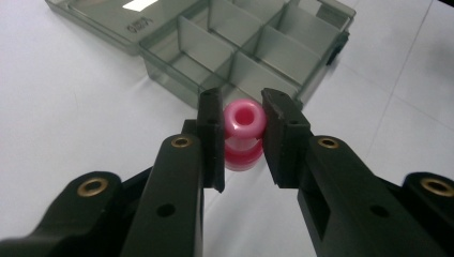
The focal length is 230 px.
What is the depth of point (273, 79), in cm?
19.0
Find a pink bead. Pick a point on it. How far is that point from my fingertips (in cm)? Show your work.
Where the fingertips would meet: pixel (237, 118), depth ≈ 10.8 cm
Pink bead: pixel (244, 117), depth ≈ 11.0 cm
Forward = object depth − fingertip depth = 11.0 − 10.8 = 0.2 cm
Right of the fingertips ≈ 0.4 cm
Down from the fingertips ≈ -0.1 cm
Total distance = √(forward² + right² + down²) = √(0.2² + 0.4² + (-0.1)²) = 0.5 cm
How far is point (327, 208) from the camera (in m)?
0.076
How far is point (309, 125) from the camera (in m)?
0.084
